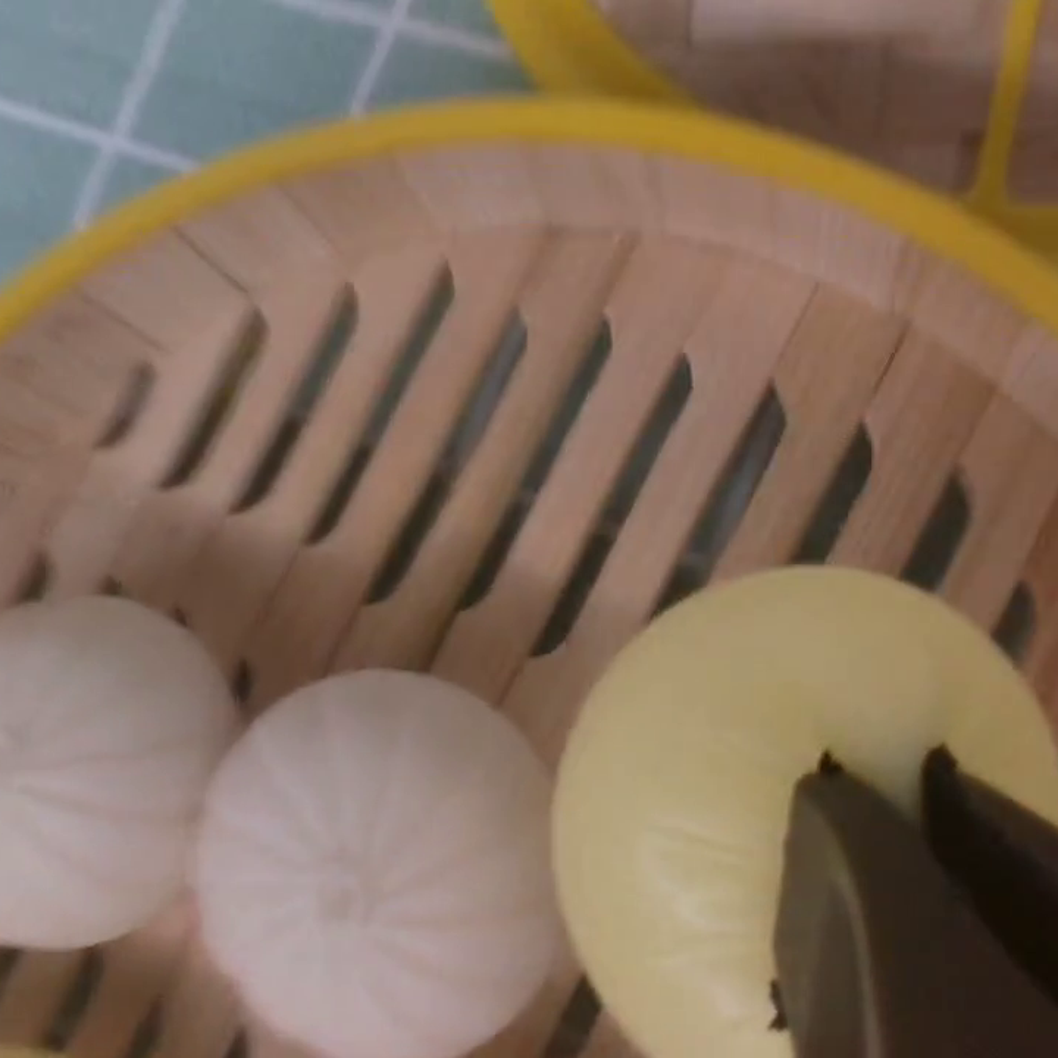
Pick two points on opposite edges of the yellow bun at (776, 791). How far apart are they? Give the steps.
True size ≈ 4.8 cm
Opposite edges: (580, 955), (975, 627)
Apparent size = sqrt((975 - 580)^2 + (955 - 627)^2) = 513 px
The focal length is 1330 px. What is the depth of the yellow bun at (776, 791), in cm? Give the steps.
Depth = focal length * true size / apparent size = 1330 * 4.8 / 513 = 12.4 cm
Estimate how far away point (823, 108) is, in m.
0.228
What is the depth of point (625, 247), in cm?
21.1
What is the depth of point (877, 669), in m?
0.118
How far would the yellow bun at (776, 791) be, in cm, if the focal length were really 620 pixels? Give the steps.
Depth = focal length * true size / apparent size = 620 * 4.8 / 513 = 5.8 cm
